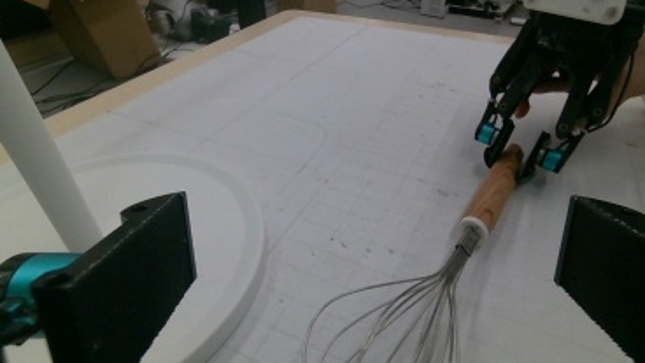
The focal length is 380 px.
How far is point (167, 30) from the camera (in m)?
2.30
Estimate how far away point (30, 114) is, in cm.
17.1
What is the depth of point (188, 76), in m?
0.46
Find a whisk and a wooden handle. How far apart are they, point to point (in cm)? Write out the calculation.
Whisk: at (400, 362), depth ≈ 18.3 cm
Wooden handle: at (484, 209), depth ≈ 23.5 cm
Gap across the image ≈ 9.3 cm
Depth gap = 23.5 - 18.3 = 5.2 cm
Distance = sqrt(gap across the image^2 + depth gap^2) = sqrt(9.3^2 + 5.2^2) = 10.7 cm
